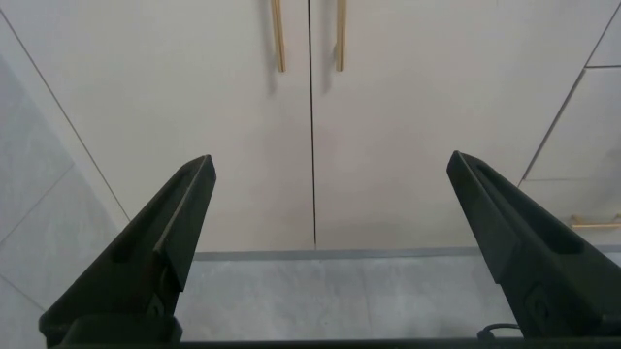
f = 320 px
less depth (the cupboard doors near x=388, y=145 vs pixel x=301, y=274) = cupboard doors near x=388, y=145
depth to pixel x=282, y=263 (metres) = 0.796
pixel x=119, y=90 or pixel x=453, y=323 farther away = pixel x=453, y=323
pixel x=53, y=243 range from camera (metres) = 0.512
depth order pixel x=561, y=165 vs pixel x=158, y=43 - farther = pixel x=561, y=165
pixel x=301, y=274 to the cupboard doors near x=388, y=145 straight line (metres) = 0.421
